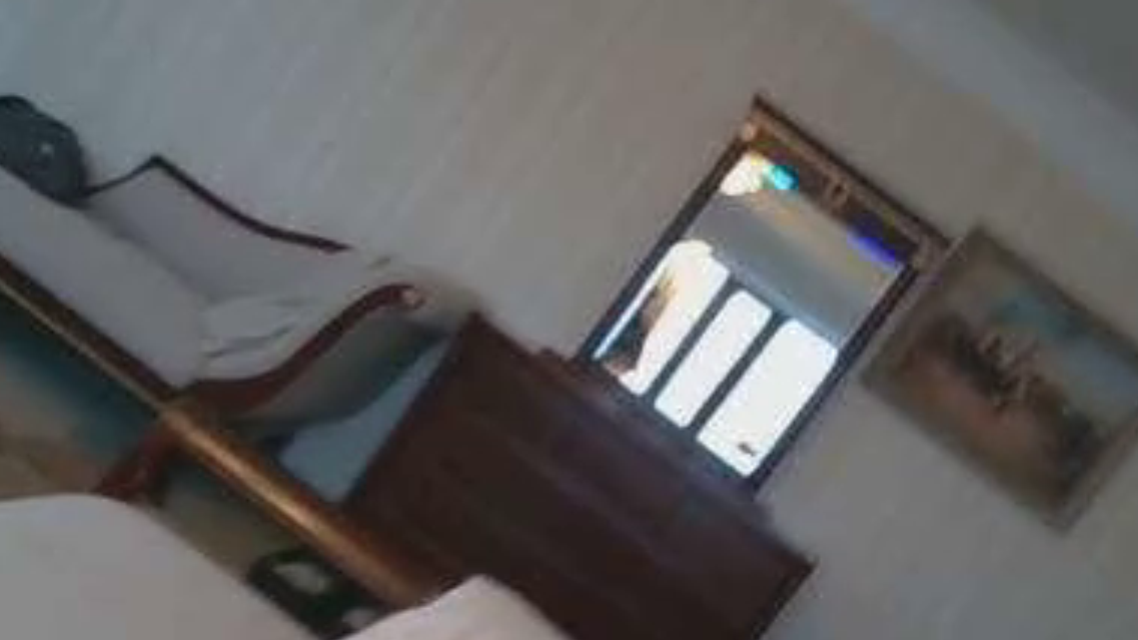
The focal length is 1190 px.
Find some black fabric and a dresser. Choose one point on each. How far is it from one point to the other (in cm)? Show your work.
Black fabric: pixel (31, 145), depth ≈ 333.2 cm
Dresser: pixel (526, 476), depth ≈ 322.0 cm
Offset across the image ≈ 170.8 cm
Depth offset = 333.2 - 322.0 = 11.2 cm
Distance = sqrt(offset across the image^2 + depth offset^2) = sqrt(170.8^2 + 11.2^2) = 171.2 cm
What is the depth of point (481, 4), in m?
3.600
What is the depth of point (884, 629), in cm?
369.5
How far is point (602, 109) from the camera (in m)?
3.615
